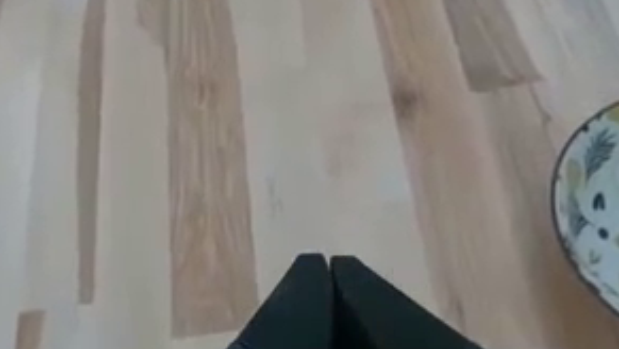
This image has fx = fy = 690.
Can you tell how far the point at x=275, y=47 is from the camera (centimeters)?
Roughly 43 cm.
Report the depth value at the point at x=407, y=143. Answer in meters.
0.39 m.
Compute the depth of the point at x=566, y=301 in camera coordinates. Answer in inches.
13 in or so.
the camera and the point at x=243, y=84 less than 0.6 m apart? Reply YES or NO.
YES
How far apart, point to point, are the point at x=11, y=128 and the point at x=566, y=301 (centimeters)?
Best guess: 34 cm.
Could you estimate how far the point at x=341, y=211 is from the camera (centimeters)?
It's roughly 37 cm from the lens.
